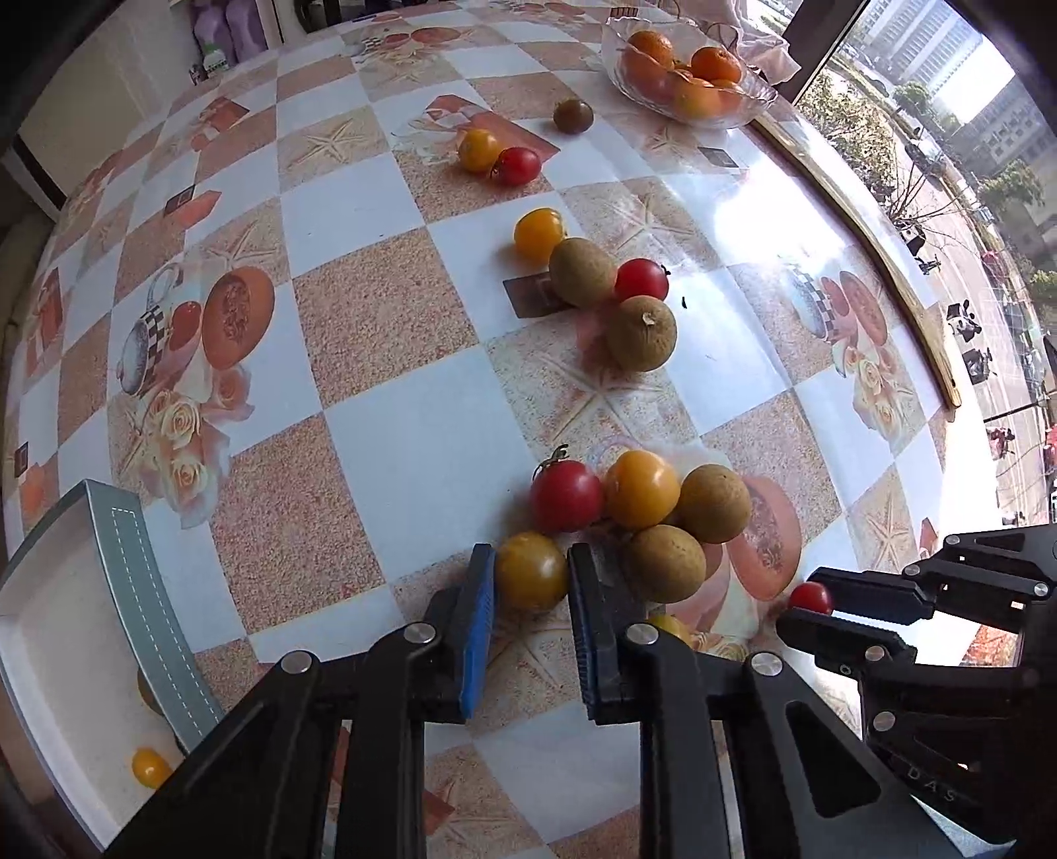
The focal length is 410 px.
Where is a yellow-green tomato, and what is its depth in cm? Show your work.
Position in the image: (530, 570)
Endpoints: (531, 530), (531, 612)
Apparent span = 612 - 530 = 82 px
Physical span ≈ 2.5 cm
Depth = focal length · physical span / apparent span = 410 · 2.5 / 82 = 12.5 cm
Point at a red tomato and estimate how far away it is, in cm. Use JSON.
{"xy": [811, 597], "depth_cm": 12.5}
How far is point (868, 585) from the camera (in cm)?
11.1
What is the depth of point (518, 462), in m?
0.14
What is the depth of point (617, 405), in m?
0.15
